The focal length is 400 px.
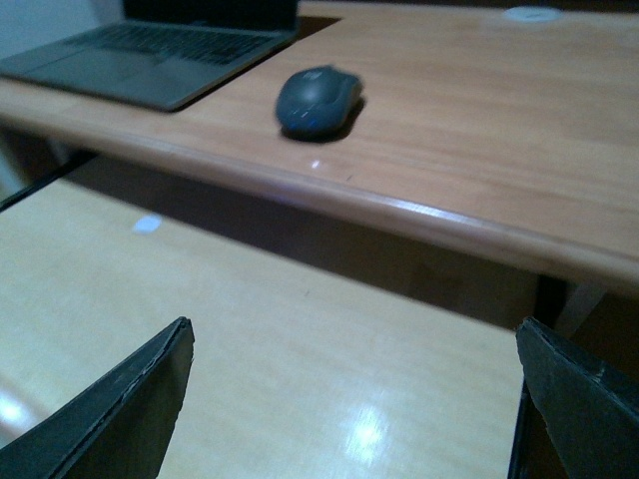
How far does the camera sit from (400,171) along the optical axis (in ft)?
0.908

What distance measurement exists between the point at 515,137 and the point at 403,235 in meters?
0.140

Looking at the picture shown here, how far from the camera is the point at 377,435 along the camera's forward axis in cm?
21.7

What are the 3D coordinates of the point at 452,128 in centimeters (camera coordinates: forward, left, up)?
(32.0, -10.7, 9.4)

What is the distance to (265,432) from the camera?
220 millimetres

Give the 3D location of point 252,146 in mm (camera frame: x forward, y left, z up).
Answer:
(302, 51, 75)

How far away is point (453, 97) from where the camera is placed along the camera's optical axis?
14.18 inches

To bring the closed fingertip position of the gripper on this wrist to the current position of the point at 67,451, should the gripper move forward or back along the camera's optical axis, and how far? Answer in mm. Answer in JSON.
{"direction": "back", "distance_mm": 41}

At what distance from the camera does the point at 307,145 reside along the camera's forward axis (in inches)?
11.92

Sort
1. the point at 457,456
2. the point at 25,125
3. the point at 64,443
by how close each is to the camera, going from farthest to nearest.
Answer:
the point at 25,125, the point at 457,456, the point at 64,443

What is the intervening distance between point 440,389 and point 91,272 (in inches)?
11.08

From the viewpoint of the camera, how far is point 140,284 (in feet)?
1.021

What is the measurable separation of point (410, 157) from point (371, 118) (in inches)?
2.56

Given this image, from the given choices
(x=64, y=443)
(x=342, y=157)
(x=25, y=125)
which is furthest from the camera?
(x=25, y=125)

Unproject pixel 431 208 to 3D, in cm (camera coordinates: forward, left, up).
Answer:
(24.5, -6.9, 2.2)

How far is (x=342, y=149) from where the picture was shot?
0.298 metres

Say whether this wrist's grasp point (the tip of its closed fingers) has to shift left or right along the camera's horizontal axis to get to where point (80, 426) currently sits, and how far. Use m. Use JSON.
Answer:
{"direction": "left", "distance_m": 0.047}

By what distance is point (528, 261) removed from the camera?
21.7 cm

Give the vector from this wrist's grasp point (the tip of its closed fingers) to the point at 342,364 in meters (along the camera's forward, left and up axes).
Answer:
(0.150, -0.007, -0.053)

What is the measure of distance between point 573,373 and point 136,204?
15.64 inches

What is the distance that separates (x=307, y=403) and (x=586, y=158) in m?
0.255

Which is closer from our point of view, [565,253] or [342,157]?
[565,253]

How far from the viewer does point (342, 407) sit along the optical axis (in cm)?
23.0

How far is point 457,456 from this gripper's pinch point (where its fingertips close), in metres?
0.154

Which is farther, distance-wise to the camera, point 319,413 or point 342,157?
point 342,157

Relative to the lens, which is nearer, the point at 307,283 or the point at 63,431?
the point at 63,431

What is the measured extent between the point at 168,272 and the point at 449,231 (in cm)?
21.8
